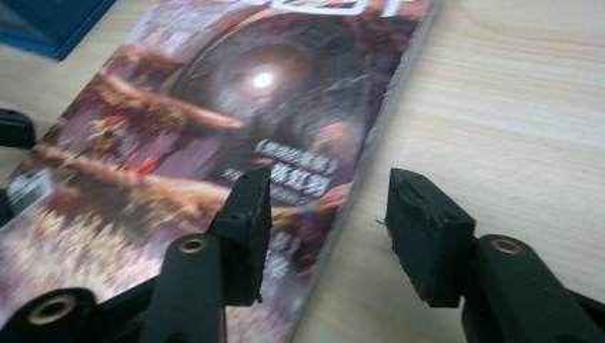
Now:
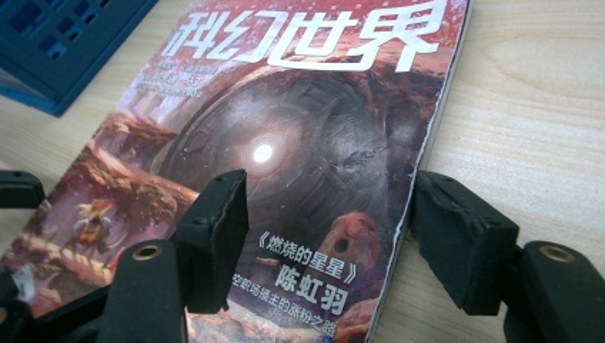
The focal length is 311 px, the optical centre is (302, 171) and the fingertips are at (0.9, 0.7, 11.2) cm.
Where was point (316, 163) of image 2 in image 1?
[308, 87]
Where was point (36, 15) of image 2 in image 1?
out of view
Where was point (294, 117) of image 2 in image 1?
[293, 52]
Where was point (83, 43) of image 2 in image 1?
out of view
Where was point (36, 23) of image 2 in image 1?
out of view
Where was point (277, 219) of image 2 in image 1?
[273, 130]
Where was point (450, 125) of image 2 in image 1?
[424, 61]
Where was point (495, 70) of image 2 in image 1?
[466, 19]
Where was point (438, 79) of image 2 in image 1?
[417, 21]
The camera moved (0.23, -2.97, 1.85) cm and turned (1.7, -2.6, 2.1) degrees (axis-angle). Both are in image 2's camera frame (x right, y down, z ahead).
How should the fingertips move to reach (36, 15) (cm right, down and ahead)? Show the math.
Match in image 1: out of view, so can't triangulate
Depth ~ 19.6 cm
Right of the camera ~ -16.9 cm
Down from the camera ~ -9.9 cm
Offset = (right, down, depth) - fingertips = (-16.9, -9.9, 19.6) - (0.9, 0.7, 11.2) = (-17.8, -10.6, 8.4) cm
Between the fingers? no
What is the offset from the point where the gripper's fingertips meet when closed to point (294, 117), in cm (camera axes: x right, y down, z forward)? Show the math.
Match in image 1: (293, 52)
Lens distortion: small
With the camera's turn undone = (293, 52) rotated by (-1.7, 2.6, -2.1) degrees = (303, 63)
Disparity in y = 63 - 117 = -54 px
Pixels from centre = 63 - 171 = -108 px
Depth = (focal length * move down - pixels from centre * move ahead) / disparity = (311 * (-2.97) - (-108) * 1.85) / (-54) = (-923.67 - (-199.8)) / (-54) = -723.87 / (-54) = 13.4 cm
Right of the camera = (x - centre x) * depth / focal length = (294 - 302) * 13.4 / 311 = -0.3 cm
Down from the camera = (y - centre y) * depth / focal length = (117 - 171) * 13.4 / 311 = -2.3 cm
Offset = (right, down, depth) - fingertips = (-0.3, -2.3, 13.4) - (0.9, 0.7, 11.2) = (-1.2, -3.0, 2.2) cm
Between the fingers? no
